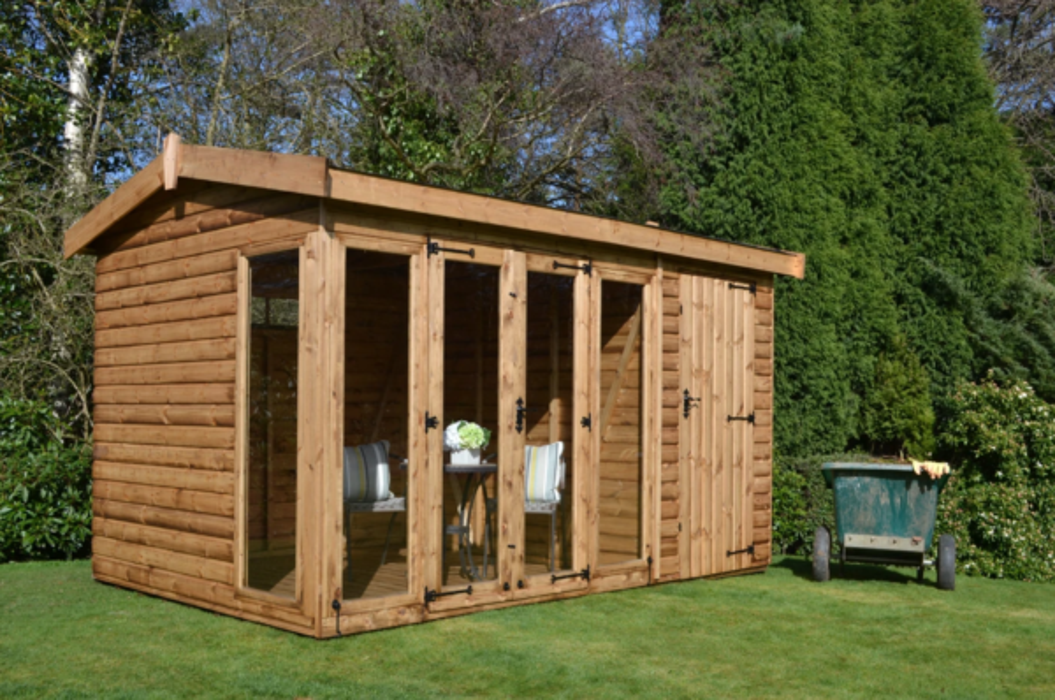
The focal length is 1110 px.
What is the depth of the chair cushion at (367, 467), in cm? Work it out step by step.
Edges: (367, 443), (367, 502)
Actual span ≈ 36.0 cm
Span in the image = 502 − 443 = 59 px
Distance = focal length × actual span / span in the image = 1110 × 36.0 / 59 = 677.3 cm
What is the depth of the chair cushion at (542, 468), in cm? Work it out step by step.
Edges: (545, 444), (545, 502)
Actual span ≈ 36.5 cm
Span in the image = 502 − 444 = 58 px
Distance = focal length × actual span / span in the image = 1110 × 36.5 / 58 = 698.5 cm
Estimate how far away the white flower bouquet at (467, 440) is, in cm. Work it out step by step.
Edges: (443, 438), (490, 438)
Actual span ≈ 28.7 cm
Span in the image = 490 − 443 = 47 px
Distance = focal length × actual span / span in the image = 1110 × 28.7 / 47 = 677.8 cm
